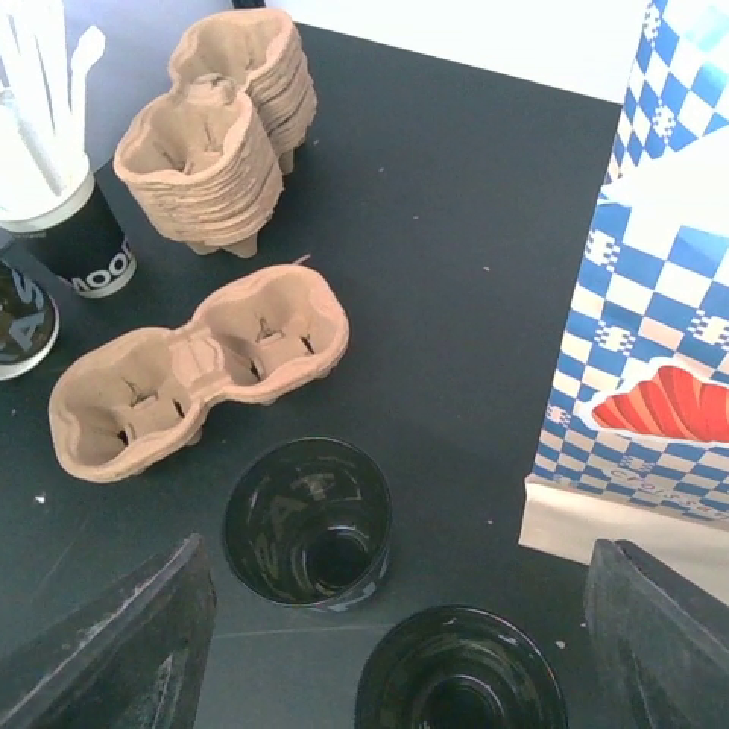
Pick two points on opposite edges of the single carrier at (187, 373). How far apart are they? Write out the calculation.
True span ≈ 21.3 cm
Opposite edges: (54, 444), (335, 296)
Span in the image = √((335 - 54)² + (444 - 296)²) = 318 px
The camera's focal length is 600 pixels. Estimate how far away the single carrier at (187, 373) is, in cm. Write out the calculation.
Distance = focal length · true span / span in the image = 600 · 21.3 / 318 = 40.2 cm
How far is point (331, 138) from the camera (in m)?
0.610
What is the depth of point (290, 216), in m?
0.554
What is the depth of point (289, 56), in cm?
49.9
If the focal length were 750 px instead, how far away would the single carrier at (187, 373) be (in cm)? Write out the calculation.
Distance = focal length · true span / span in the image = 750 · 21.3 / 318 = 50.2 cm
